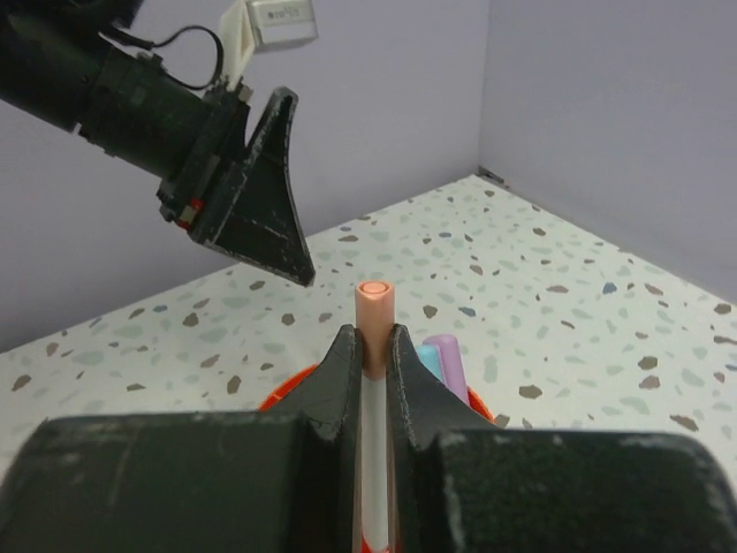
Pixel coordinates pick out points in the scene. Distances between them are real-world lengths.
- So how far is the spot at pixel <310, 81> from the spot at pixel <37, 375>?
- Somewhere around 425mm.
- Work out how far the spot at pixel <164, 395> is from the spot at pixel <431, 235>.
- Around 350mm.
- In this picture, how far from the camera is the spot at pixel <164, 395>?
- I'd say 404mm.
- does the spot at pixel <698, 434> exceed 200mm in distance from the camera
Return a boolean.
- true
- distance from camera to the spot at pixel <531, 216>?
- Depth: 596mm.
